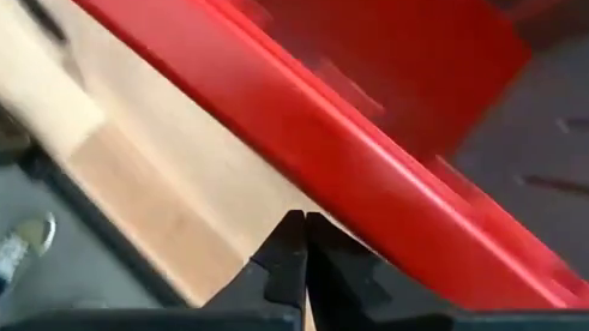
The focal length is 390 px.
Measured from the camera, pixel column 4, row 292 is 106.1 cm away.
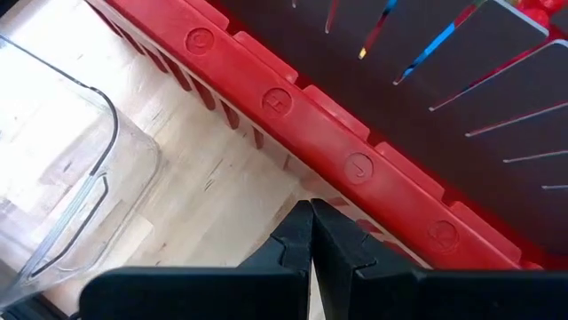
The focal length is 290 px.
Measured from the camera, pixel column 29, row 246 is 26.8 cm away.
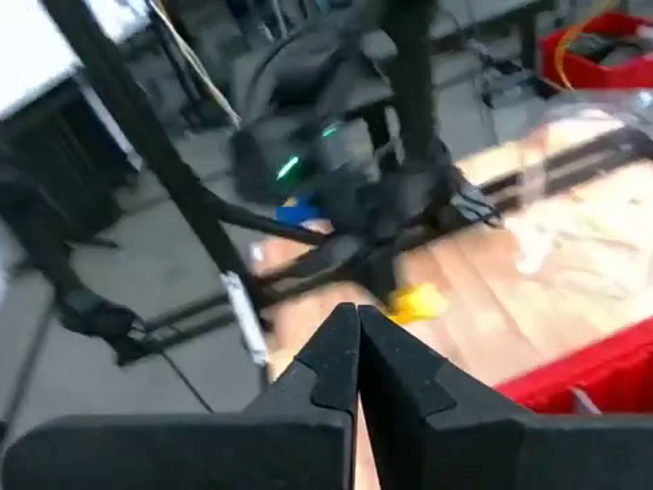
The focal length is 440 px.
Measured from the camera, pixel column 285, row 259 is 87.0 cm away.
